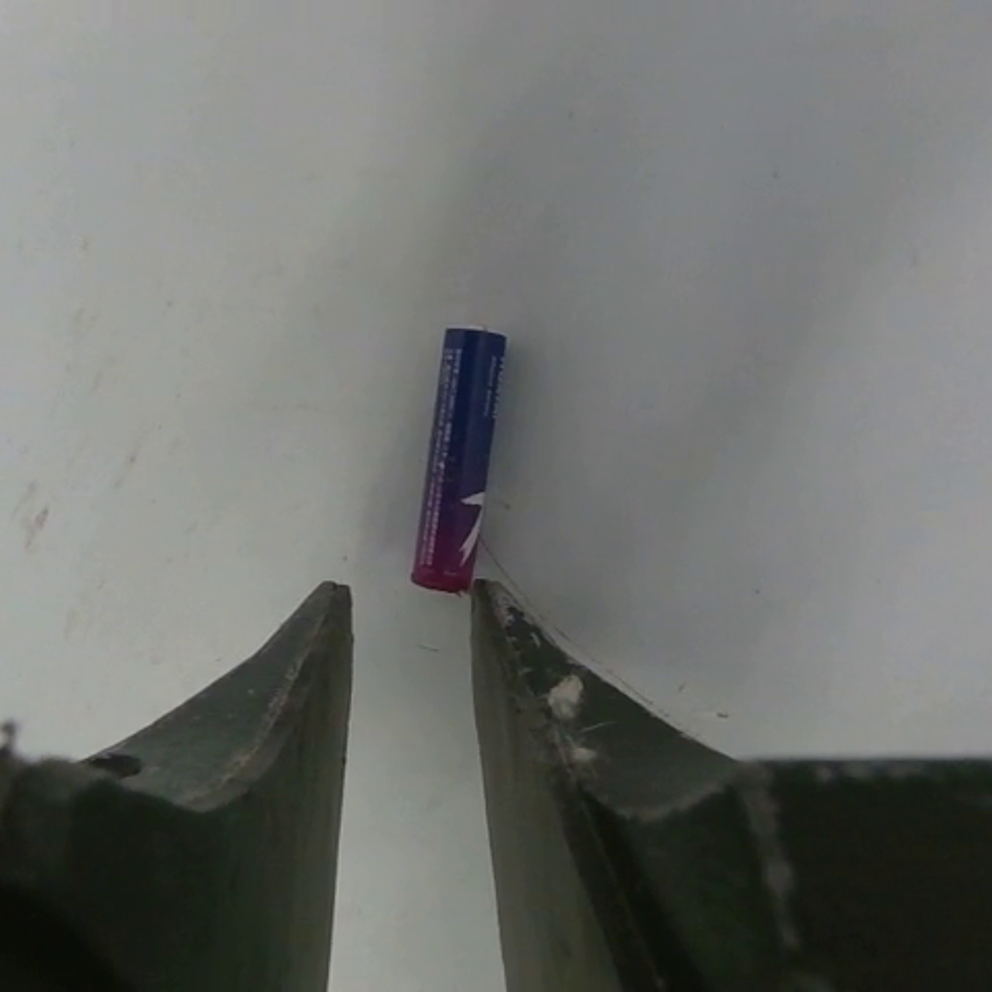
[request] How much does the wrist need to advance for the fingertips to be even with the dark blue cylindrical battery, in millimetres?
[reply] 11mm
